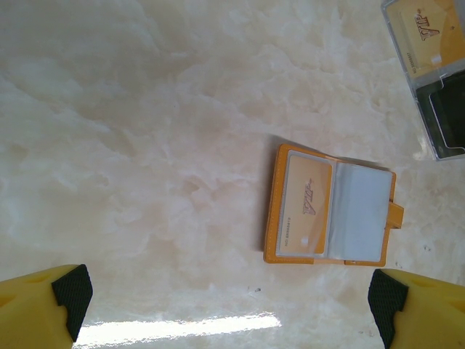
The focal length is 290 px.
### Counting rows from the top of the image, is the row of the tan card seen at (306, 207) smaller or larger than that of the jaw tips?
The row number is smaller for the tan card seen at (306, 207).

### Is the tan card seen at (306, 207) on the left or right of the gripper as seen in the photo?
Should be right.

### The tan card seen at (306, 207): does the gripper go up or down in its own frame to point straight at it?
Move the gripper down.

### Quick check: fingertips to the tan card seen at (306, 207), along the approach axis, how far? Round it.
It's 15 cm.

